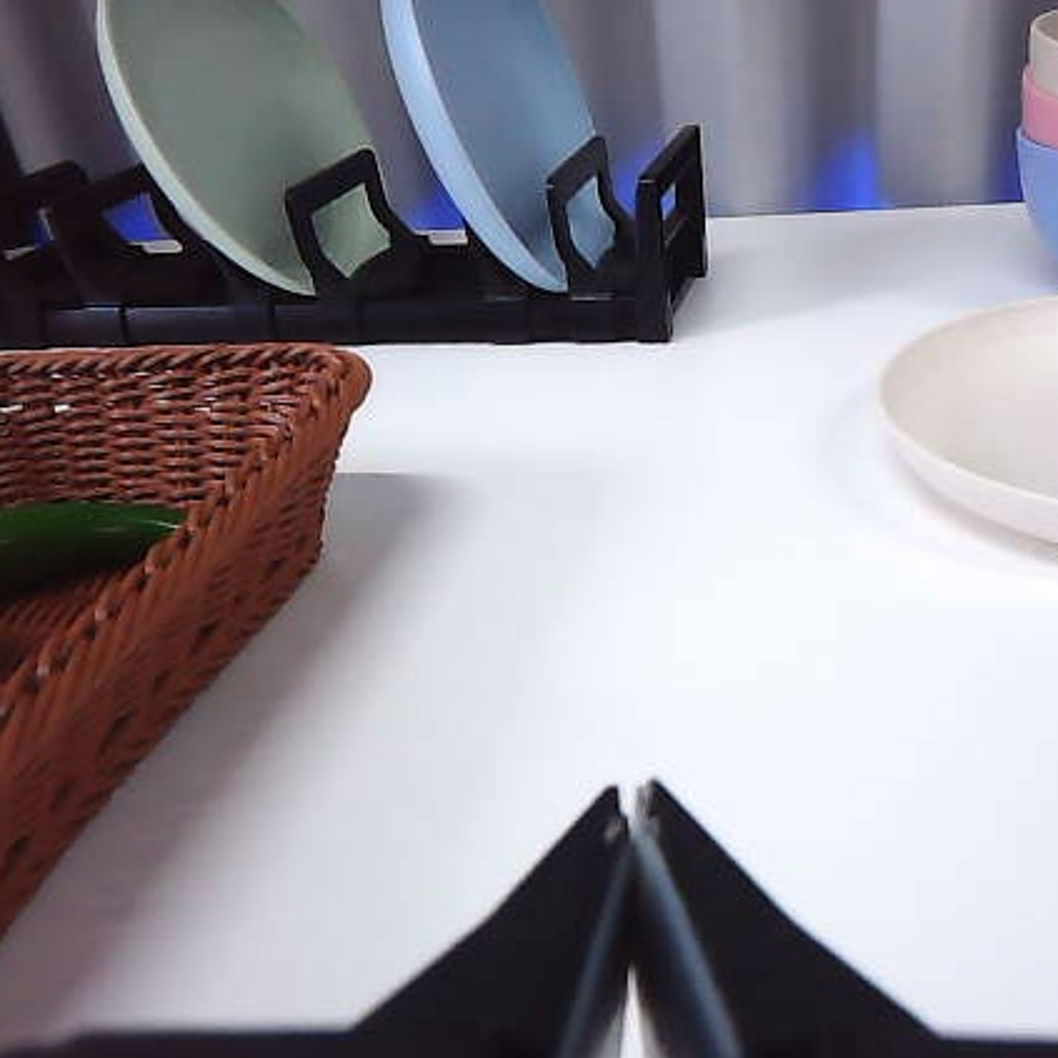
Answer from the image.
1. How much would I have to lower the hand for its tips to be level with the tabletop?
11.0 cm
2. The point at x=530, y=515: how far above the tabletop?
0.0 cm
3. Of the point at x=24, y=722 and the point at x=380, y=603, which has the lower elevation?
the point at x=380, y=603
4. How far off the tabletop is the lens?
20.1 cm
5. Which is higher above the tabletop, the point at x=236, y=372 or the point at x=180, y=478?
the point at x=236, y=372
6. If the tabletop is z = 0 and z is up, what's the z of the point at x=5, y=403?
5.3 cm
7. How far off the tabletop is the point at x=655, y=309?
1.6 cm
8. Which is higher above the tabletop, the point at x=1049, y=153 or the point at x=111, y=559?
the point at x=1049, y=153
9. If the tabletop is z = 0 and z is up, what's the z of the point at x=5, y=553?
3.8 cm
